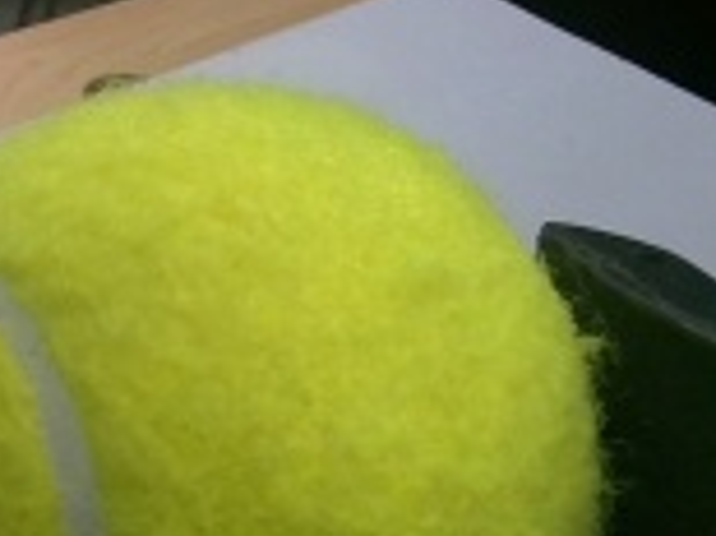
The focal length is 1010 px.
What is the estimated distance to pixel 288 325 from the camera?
0.239 feet

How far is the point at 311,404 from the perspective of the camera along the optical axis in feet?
0.234

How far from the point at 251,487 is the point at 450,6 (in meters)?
0.604

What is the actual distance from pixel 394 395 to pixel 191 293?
0.054 feet

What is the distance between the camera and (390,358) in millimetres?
75

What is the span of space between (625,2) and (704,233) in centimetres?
86.8

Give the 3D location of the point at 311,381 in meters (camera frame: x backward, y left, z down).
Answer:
(-0.072, 0.003, 0.008)

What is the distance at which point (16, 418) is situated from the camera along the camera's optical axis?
0.231 feet

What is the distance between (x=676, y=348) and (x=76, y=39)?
1.662 ft

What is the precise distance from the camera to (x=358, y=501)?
0.233 ft

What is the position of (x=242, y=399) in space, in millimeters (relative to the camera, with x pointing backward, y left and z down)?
(-71, 8, 9)

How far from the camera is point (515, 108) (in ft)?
1.826

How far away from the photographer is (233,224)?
0.076 metres

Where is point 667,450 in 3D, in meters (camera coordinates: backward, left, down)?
(-0.095, -0.026, 0.016)

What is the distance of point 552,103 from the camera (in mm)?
570

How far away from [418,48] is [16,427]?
21.09 inches

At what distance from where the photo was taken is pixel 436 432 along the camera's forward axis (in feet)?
0.245

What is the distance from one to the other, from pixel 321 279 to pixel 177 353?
1.2cm
